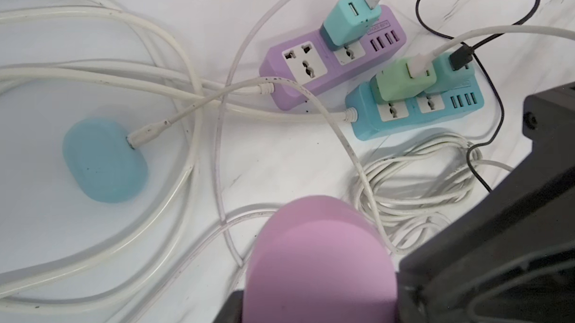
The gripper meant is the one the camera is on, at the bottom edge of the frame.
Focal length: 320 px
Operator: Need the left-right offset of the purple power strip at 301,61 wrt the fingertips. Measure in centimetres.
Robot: 1.7 cm to the left to line up with the purple power strip at 301,61.
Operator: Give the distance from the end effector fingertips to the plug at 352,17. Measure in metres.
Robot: About 0.223 m.
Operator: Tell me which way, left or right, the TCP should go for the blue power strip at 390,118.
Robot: From what I can see, right.
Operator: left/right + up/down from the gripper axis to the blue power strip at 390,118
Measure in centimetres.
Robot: To center the blue power strip at 390,118 on the tool axis, the gripper moves 6.6 cm to the right and 4.3 cm down.
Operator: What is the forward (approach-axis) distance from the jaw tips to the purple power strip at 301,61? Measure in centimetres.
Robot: The purple power strip at 301,61: 22.3 cm.
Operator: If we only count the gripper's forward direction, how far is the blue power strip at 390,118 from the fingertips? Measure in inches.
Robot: About 8.5 in, forward only.
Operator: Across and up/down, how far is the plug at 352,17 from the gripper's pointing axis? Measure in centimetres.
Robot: In the gripper frame, pointing the fingers straight at the plug at 352,17 calls for a shift of 2.6 cm to the right and 4.4 cm up.
